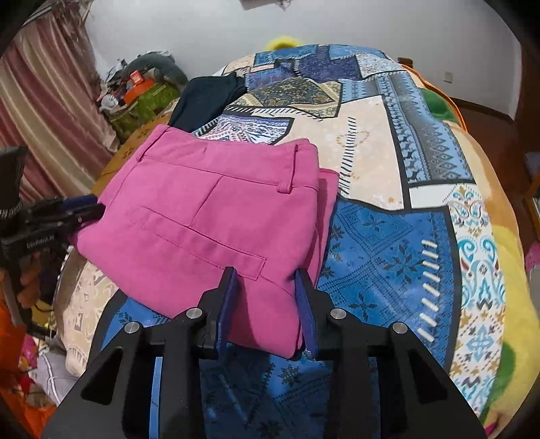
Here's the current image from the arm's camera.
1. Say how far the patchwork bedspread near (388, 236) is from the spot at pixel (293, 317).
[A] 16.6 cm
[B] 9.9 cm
[B] 9.9 cm
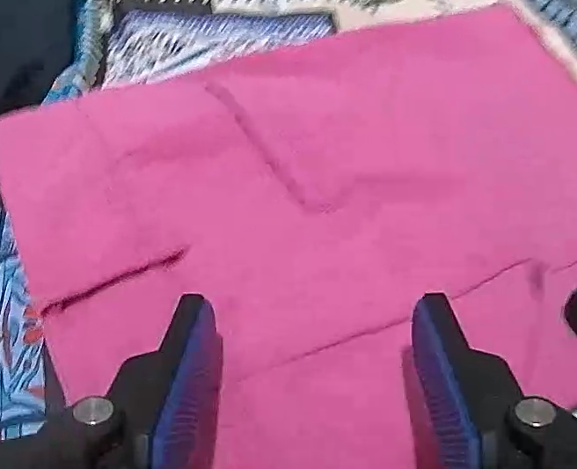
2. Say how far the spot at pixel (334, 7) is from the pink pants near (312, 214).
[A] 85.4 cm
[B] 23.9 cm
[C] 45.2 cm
[B] 23.9 cm
